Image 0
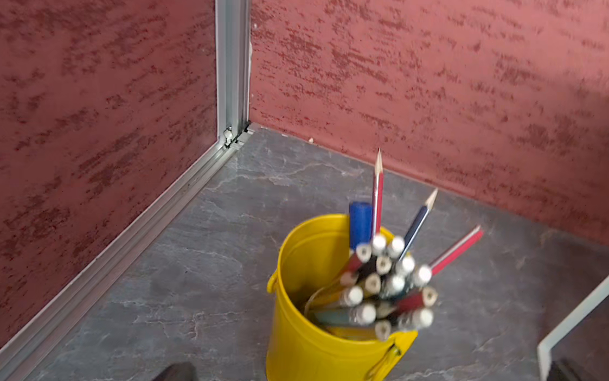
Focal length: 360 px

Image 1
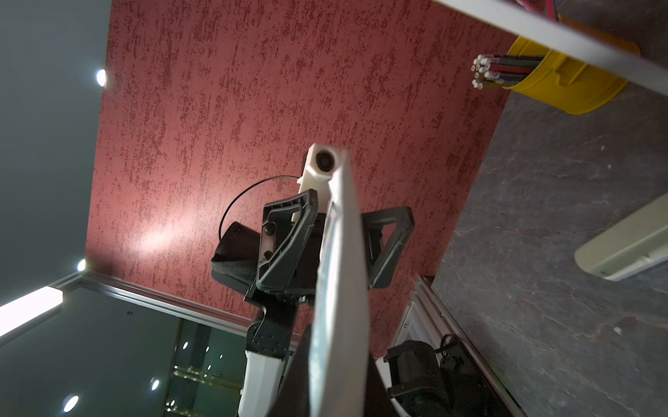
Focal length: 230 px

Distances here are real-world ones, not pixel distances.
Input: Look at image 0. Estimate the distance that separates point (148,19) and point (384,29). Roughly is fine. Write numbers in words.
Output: twenty-six centimetres
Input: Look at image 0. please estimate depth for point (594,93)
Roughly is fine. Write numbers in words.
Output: thirty-seven centimetres
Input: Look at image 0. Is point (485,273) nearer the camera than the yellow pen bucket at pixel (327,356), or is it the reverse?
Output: the yellow pen bucket at pixel (327,356)
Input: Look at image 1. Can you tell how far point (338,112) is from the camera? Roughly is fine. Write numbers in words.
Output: fifty-nine centimetres
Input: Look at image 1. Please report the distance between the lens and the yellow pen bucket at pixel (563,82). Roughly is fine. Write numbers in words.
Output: thirty-one centimetres
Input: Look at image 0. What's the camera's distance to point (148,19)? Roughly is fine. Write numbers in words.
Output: thirty-eight centimetres
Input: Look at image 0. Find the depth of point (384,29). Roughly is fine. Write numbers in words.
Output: forty-four centimetres
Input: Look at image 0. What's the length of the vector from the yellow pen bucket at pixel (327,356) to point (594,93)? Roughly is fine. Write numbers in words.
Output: forty-one centimetres
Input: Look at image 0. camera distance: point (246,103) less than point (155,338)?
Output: no
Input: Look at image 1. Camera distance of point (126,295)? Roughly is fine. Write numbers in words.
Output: sixty-seven centimetres
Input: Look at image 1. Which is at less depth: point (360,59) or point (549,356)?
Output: point (549,356)
